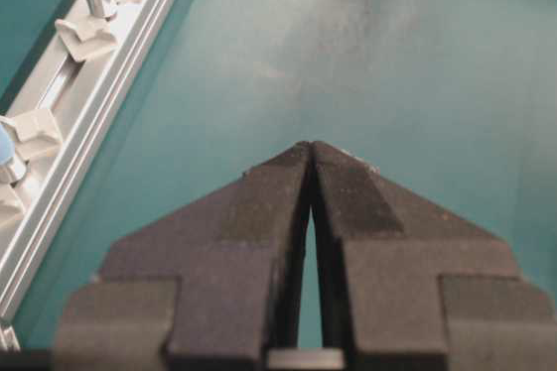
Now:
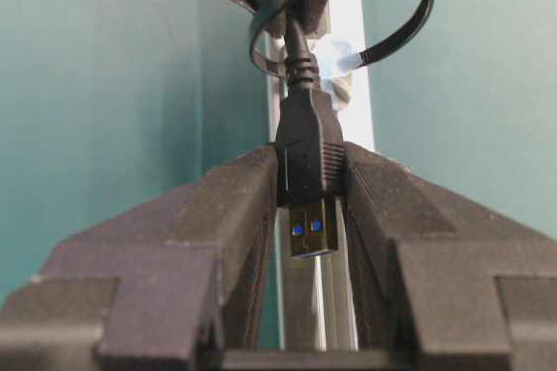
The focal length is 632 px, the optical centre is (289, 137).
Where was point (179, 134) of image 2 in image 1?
out of view
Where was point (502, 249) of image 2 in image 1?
on the gripper
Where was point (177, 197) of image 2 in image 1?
on the gripper
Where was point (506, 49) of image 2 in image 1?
out of view
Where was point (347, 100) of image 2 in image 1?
out of view
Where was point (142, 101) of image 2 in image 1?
[549, 250]
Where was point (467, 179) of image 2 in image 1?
out of view
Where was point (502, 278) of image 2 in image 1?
on the gripper
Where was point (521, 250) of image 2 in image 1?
on the gripper
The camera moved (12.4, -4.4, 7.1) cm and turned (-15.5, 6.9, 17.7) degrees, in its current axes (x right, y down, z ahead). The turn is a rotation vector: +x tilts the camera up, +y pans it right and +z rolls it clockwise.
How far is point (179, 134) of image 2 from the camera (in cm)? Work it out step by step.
Match in image 1: out of view, so can't triangulate
Depth ≈ 20.6 cm
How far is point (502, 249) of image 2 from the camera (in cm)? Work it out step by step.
Match in image 1: it moves with the camera, so can't triangulate
Depth ≈ 7.7 cm
